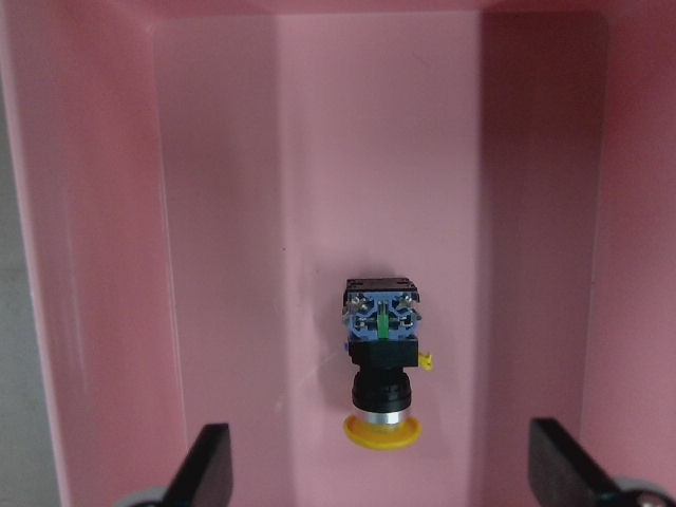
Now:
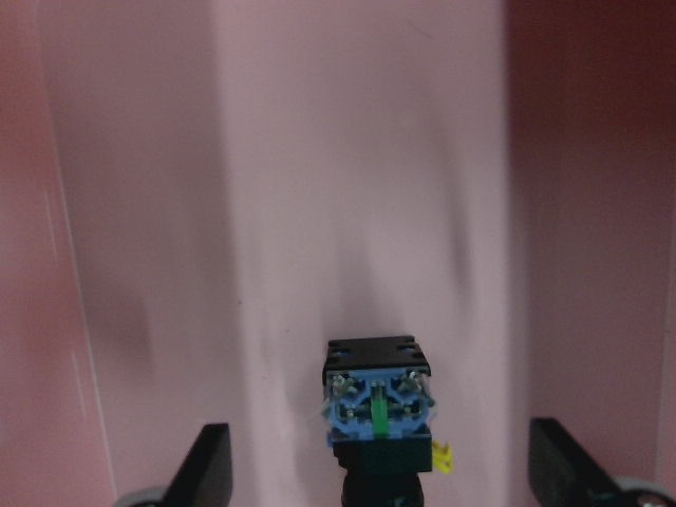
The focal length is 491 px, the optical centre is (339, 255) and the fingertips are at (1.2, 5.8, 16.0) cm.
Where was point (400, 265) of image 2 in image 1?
[401, 227]
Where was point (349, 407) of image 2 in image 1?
[361, 319]
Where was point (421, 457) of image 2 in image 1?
[411, 356]
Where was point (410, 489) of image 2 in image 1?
[402, 380]
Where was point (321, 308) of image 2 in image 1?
[342, 257]
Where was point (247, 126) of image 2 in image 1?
[297, 122]
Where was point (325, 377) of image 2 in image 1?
[346, 298]
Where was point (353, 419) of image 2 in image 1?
[364, 327]
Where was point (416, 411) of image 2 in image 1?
[408, 323]
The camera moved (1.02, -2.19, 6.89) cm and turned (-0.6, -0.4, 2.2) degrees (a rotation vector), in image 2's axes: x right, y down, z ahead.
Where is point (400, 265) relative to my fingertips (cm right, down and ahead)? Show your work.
In image 1: (401, 227)
Lens distortion: small
Corrected for the turn = (401, 227) rotated by (0.6, 0.4, -2.2) degrees = (403, 219)
Shift in y = 219 - 265 = -46 px
Pixels from centre = 219 - 255 = -36 px
Depth = (focal length * move down - pixels from centre * move ahead) / shift = (491 * (-2.19) - (-36) * 6.89) / (-46) = (-1075.29 - (-248.04)) / (-46) = -827.25 / (-46) = 18.0 cm
Right of the camera = (x - centre x) * depth / focal length = (400 - 339) * 18.0 / 491 = 2.2 cm
Down from the camera = (y - centre y) * depth / focal length = (265 - 255) * 18.0 / 491 = 0.4 cm
From the fingertips = (right, down, depth) - fingertips = (2.2, 0.4, 18.0) - (1.2, 5.8, 16.0) = (1.0, -5.4, 2.0) cm
Would the fingertips close on that exact spot? no
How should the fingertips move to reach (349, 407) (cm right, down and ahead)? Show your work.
In image 1: (361, 319)
Lens distortion: small
Corrected for the turn = (361, 319) rotated by (0.6, 0.4, -2.2) degrees = (367, 313)
Shift in y = 313 - 407 = -94 px
Pixels from centre = 313 - 255 = 58 px
Depth = (focal length * move down - pixels from centre * move ahead) / shift = (491 * (-2.19) - 58 * 6.89) / (-94) = (-1075.29 - 399.62) / (-94) = -1474.91 / (-94) = 15.7 cm
Right of the camera = (x - centre x) * depth / focal length = (349 - 339) * 15.7 / 491 = 0.3 cm
Down from the camera = (y - centre y) * depth / focal length = (407 - 255) * 15.7 / 491 = 4.9 cm
From the fingertips = (right, down, depth) - fingertips = (0.3, 4.9, 15.7) - (1.2, 5.8, 16.0) = (-0.9, -0.9, -0.3) cm
Would the fingertips close on that exact spot? yes
